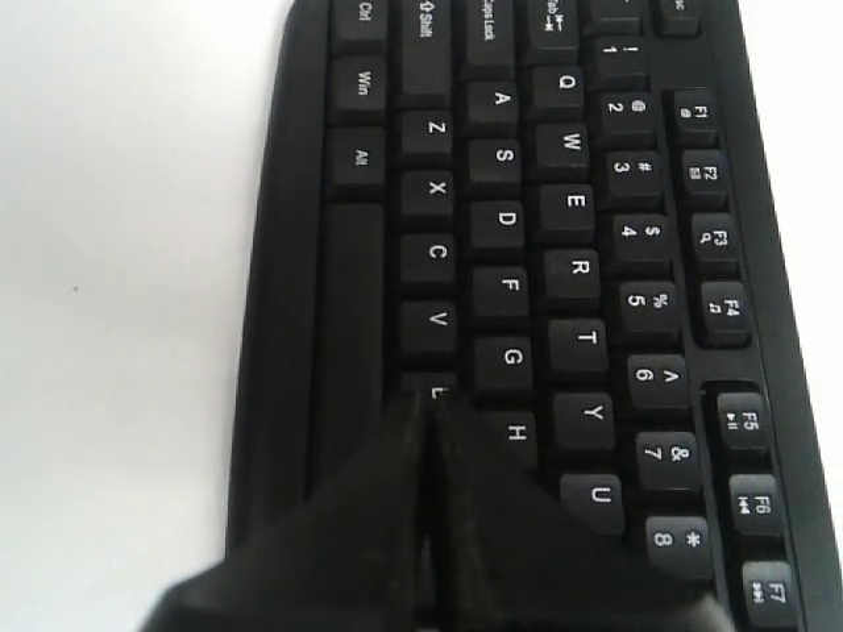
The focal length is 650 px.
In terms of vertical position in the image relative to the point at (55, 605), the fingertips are further up.
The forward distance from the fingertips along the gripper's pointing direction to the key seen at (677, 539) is 1.8 cm.
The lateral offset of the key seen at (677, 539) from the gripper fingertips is 5.7 cm right.
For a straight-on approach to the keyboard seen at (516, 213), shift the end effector 2.5 cm right and 3.1 cm up.
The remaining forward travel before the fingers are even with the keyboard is 7.0 cm.
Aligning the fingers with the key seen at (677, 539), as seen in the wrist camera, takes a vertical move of 3.2 cm down.
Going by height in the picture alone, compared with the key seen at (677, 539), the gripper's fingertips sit higher.
